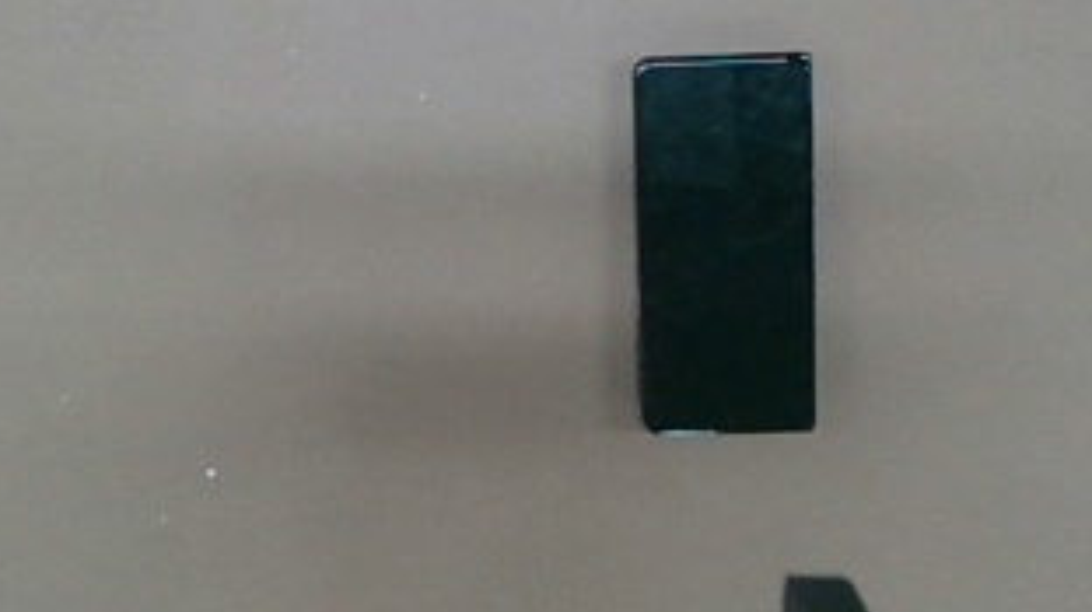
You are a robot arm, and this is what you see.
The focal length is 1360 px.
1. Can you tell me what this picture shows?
A dark, glossy rectangular object that looks like a phone lies on a plain greyish-brown surface, with part of a dark shape showing at the bottom edge.
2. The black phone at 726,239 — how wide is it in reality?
approximately 71 millimeters
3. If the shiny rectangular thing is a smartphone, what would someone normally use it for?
It would normally be used for calling, messaging and going online.
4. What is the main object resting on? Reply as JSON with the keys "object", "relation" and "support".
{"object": "dark rectangular object", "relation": "on", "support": "plain greyish-brown surface"}
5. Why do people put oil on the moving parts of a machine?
Oil reduces friction and wear so the parts move smoothly.
